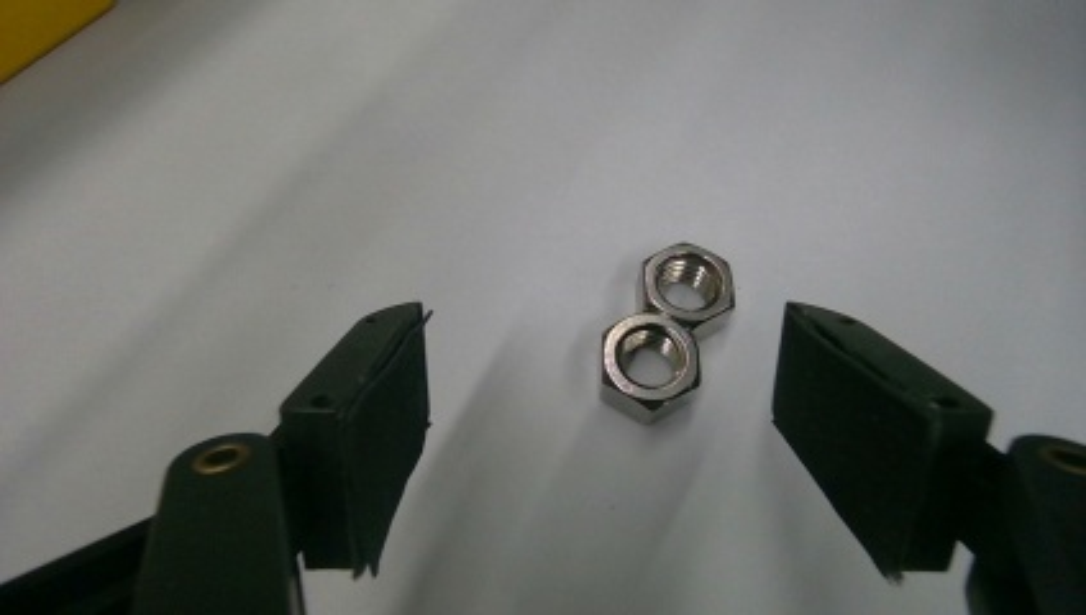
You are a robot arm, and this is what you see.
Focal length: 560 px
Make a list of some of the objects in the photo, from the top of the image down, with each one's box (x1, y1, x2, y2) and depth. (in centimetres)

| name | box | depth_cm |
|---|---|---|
| silver metal hex nut | [638, 243, 735, 338] | 12.8 |
| silver metal hex nut | [599, 313, 702, 425] | 12.0 |

